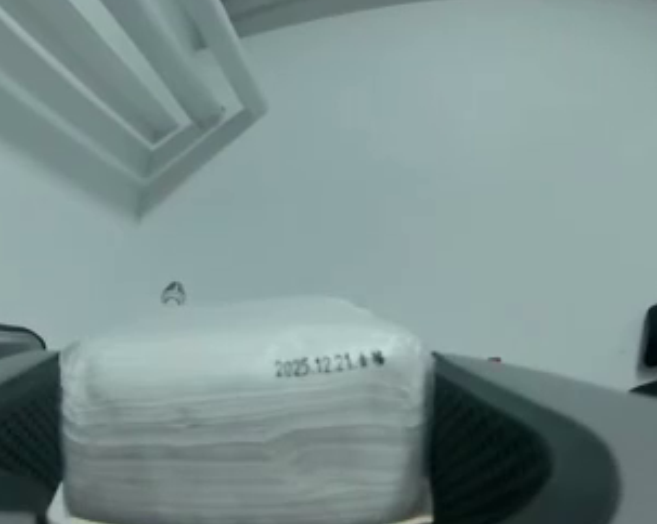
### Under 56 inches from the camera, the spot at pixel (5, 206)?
yes

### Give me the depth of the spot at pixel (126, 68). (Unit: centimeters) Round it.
88 centimeters, roughly.

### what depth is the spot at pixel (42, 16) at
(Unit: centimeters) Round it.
It's about 57 centimeters away.

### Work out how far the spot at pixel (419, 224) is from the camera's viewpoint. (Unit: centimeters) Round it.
Its depth is about 102 centimeters.

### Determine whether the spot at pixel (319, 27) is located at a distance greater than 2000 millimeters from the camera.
no

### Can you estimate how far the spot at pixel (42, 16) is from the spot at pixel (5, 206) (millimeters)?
Straight line: 643 millimeters.

